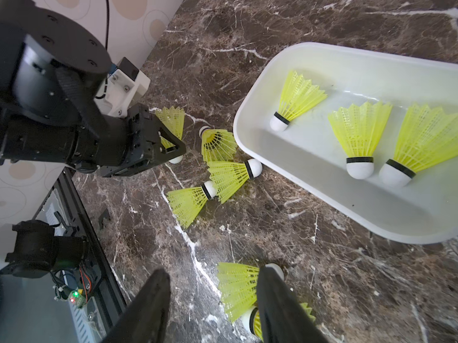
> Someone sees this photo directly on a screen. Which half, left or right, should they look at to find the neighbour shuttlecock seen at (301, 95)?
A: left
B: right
B
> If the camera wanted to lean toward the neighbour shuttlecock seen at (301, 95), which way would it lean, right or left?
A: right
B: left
A
